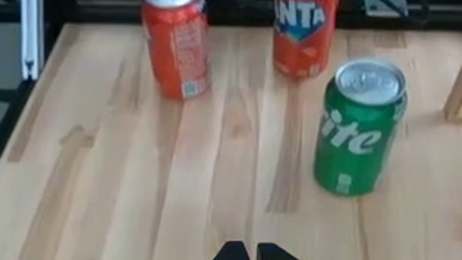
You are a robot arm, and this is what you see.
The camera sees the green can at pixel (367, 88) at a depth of 367mm.
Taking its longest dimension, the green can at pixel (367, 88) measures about 122mm.
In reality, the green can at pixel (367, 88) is 59mm wide.
